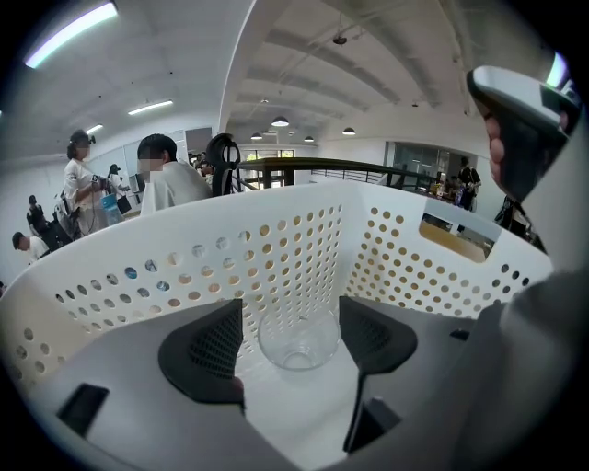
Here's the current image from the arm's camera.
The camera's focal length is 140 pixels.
- sensor-to-spot at (398,140) distance: 3.95 metres.
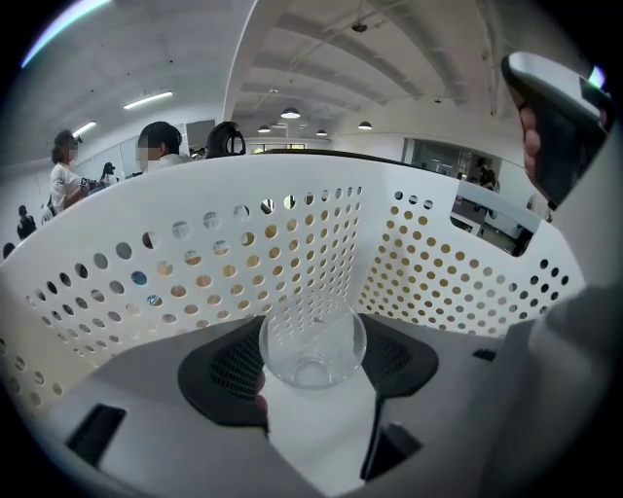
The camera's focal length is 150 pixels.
- sensor-to-spot at (325,116) distance: 5.60 metres.
